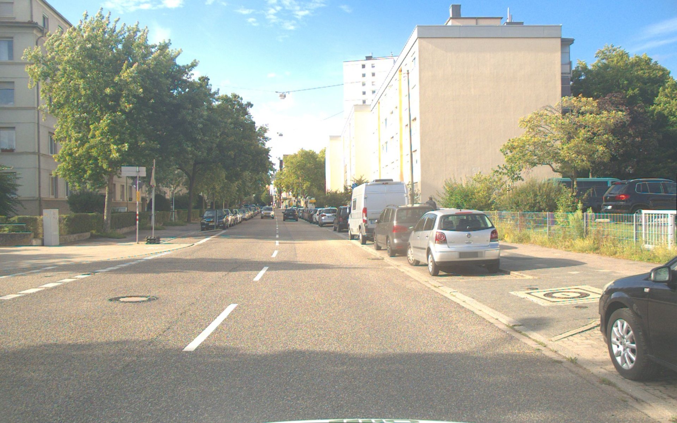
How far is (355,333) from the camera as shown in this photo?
23.2 ft

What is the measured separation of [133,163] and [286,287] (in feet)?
64.8

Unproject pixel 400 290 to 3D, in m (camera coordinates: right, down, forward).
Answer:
(1.08, 1.50, 10.81)

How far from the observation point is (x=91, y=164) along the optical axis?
2752 cm

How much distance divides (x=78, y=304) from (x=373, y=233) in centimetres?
1574

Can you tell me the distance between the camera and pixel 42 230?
23.8 m

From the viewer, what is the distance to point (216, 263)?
50.7ft

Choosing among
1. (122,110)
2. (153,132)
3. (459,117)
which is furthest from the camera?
(459,117)

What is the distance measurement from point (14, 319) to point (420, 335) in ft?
18.0

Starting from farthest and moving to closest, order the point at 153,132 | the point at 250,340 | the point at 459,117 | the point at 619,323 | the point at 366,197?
the point at 459,117 → the point at 153,132 → the point at 366,197 → the point at 250,340 → the point at 619,323

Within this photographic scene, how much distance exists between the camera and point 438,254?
12.9 metres

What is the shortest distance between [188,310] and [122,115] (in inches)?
865

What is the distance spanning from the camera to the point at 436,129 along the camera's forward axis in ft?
160

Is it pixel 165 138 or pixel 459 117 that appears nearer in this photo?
pixel 165 138

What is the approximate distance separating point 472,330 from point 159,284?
649cm

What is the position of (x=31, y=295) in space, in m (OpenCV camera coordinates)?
(-5.43, 1.44, 9.88)

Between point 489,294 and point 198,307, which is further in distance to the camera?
point 489,294

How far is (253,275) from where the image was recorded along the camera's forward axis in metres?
12.8

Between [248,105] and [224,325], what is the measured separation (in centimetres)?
5305

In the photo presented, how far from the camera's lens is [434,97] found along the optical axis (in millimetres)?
48615

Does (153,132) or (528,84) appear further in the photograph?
(528,84)

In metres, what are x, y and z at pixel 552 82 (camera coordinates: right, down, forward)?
(18.03, -10.33, 49.20)

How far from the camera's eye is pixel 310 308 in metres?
8.77
